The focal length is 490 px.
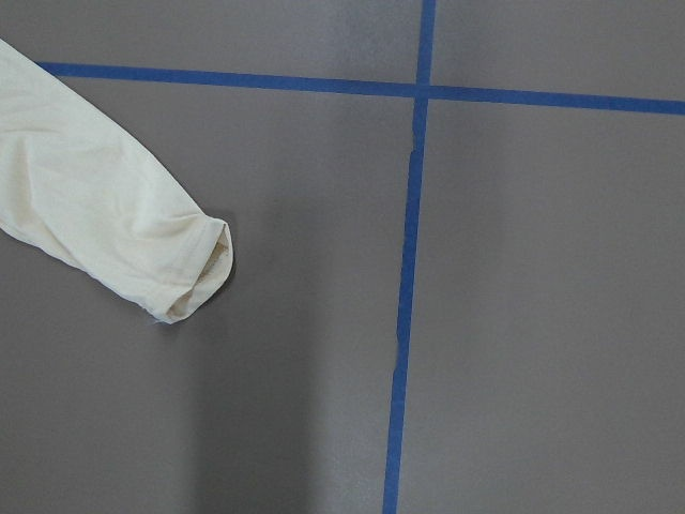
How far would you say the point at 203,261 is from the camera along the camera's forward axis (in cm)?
35.3

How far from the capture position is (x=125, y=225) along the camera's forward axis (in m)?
0.365

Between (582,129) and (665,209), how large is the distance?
8.2 cm

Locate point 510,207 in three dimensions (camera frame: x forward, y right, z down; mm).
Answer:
(358, 120, -35)

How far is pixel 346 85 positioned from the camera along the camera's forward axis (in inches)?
14.41

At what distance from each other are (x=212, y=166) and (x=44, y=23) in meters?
0.173

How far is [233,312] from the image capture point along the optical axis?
0.364 metres

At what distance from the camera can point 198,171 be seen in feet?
1.214

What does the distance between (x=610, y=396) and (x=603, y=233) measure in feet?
0.380

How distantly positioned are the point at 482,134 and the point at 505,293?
0.117 metres

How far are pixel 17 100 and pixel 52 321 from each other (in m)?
0.171

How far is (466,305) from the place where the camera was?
14.05 inches

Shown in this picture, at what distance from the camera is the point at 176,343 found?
0.365 m

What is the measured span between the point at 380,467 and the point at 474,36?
0.320 meters

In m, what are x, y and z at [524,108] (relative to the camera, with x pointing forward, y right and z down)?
(0.360, 0.132, -0.107)

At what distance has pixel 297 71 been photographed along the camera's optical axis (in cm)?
36.8

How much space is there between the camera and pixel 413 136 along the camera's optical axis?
36.3 cm

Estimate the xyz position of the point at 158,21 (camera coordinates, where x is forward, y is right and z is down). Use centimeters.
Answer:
(37.3, -14.0, -17.6)
